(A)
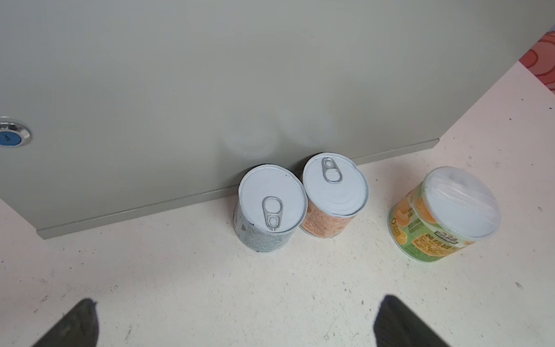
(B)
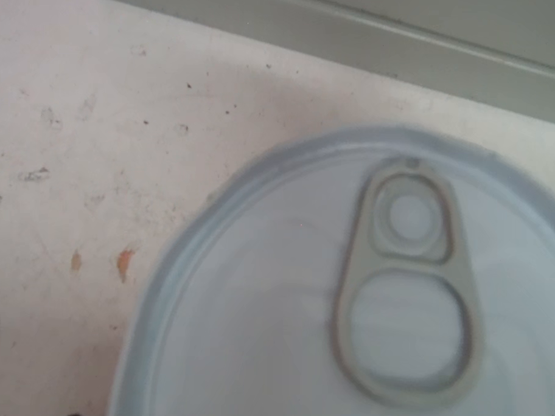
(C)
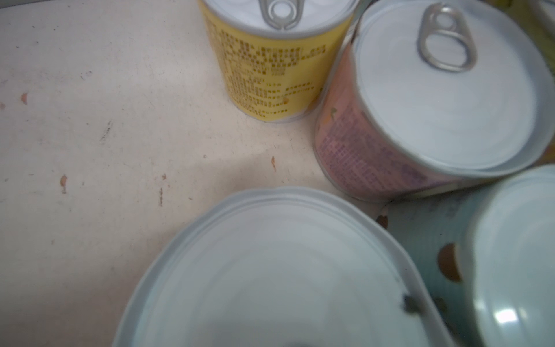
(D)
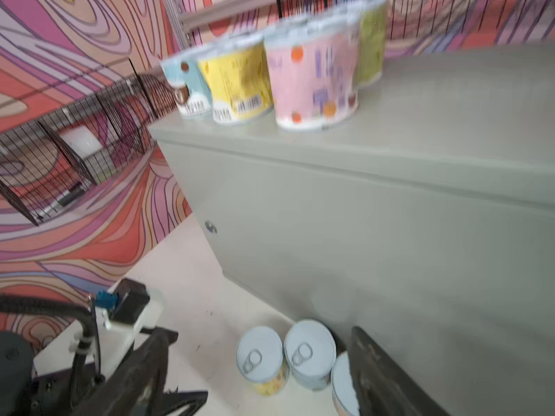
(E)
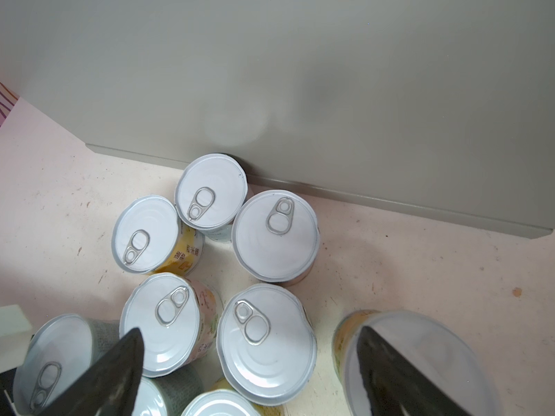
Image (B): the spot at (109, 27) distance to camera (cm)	13.3
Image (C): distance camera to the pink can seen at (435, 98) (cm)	7.0
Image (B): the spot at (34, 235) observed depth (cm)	11.3
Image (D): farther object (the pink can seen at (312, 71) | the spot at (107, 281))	spot at (107, 281)
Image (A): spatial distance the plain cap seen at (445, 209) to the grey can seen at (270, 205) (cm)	17.6
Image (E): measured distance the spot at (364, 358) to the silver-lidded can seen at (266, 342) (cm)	9.9
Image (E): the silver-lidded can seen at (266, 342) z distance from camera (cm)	17.5
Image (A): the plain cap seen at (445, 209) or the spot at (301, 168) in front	plain cap seen at (445, 209)
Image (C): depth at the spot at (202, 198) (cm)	11.5
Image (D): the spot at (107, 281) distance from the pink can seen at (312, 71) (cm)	75.8
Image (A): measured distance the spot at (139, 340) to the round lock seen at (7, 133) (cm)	21.8
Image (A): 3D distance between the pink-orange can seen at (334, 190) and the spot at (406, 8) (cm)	18.3
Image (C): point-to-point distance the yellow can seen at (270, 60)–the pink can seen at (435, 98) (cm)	6.4
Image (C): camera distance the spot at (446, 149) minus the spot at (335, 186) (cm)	-5.5
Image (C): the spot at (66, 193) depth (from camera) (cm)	11.1
